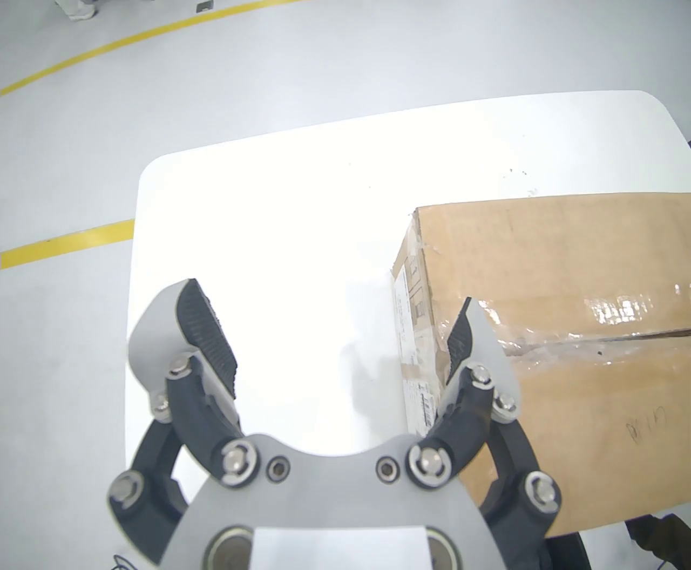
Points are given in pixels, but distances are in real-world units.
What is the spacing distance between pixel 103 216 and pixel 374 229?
1410mm

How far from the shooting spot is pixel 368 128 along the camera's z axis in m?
0.428

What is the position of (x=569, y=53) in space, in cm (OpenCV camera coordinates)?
(131.2, -131.6, 126.5)

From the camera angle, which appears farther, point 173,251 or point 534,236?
point 173,251

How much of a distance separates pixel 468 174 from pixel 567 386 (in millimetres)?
339

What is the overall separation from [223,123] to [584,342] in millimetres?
1557

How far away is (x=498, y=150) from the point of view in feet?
1.314

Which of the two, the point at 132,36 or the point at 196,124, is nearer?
the point at 196,124

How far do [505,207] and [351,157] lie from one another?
0.282 meters

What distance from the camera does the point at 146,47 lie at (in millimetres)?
1446

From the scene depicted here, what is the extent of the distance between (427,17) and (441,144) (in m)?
1.679

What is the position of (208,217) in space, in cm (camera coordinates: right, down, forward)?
(-20.4, -11.2, 40.8)

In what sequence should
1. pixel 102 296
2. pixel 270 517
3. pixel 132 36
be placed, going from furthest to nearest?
pixel 132 36 → pixel 102 296 → pixel 270 517

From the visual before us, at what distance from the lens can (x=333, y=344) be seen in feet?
1.143

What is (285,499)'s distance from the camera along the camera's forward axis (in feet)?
0.169

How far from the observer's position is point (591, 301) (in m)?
0.178

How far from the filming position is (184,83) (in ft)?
4.387

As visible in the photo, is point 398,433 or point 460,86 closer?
point 398,433

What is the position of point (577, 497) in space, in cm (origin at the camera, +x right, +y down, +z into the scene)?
(15.9, 13.9, 15.1)

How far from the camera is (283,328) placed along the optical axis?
0.358 meters

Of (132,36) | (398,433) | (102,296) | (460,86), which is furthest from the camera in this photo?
(132,36)

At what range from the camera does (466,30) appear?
1333mm

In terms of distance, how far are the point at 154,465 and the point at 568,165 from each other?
582 millimetres
